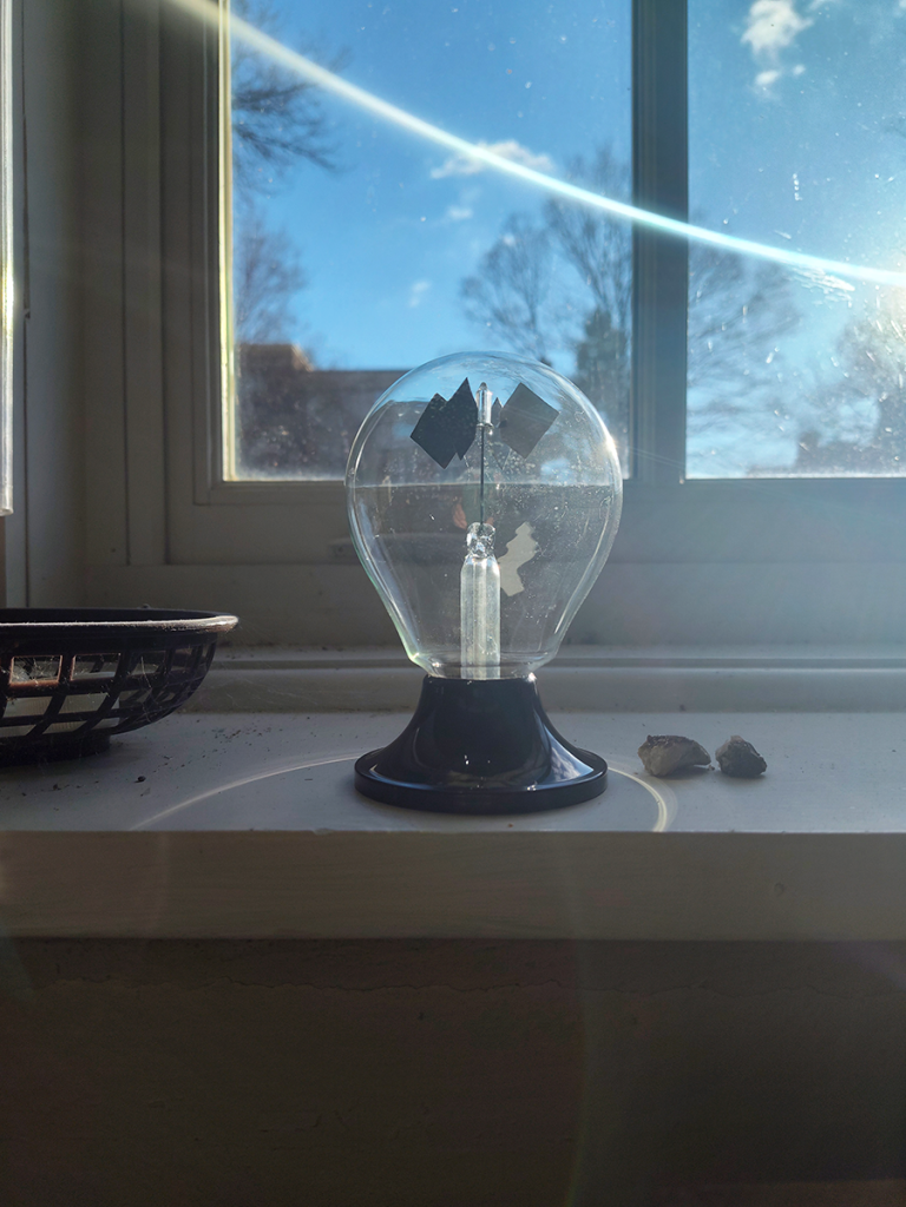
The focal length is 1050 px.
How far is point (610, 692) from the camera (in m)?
0.404
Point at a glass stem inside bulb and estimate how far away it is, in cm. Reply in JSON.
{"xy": [480, 605], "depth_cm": 30.3}
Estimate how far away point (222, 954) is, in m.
0.286
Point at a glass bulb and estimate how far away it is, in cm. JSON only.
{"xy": [483, 509], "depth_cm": 29.9}
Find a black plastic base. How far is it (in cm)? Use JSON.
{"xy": [481, 754], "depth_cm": 27.9}
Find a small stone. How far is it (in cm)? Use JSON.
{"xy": [670, 753], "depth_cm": 29.8}
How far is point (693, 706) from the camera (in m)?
0.401
